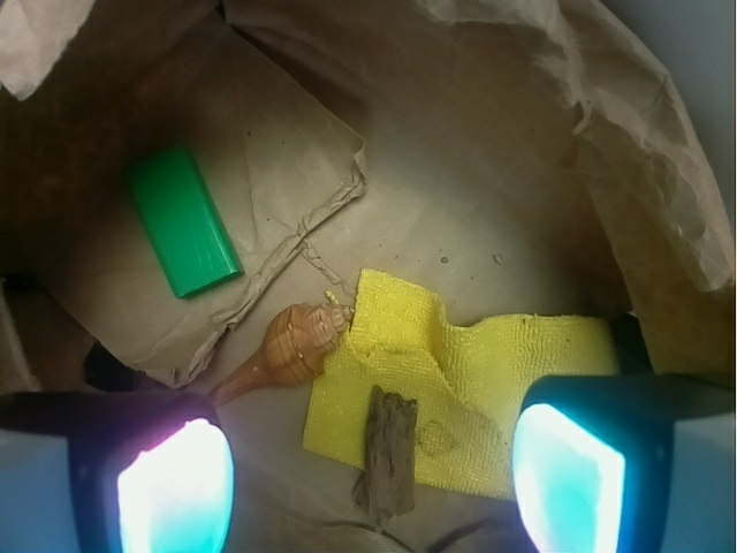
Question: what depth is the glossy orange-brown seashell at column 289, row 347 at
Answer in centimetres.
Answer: 15.7 centimetres

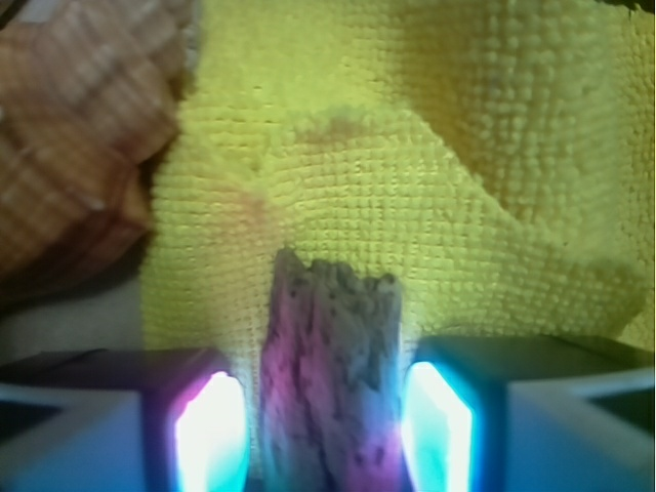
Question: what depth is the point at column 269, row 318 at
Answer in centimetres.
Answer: 5.5 centimetres

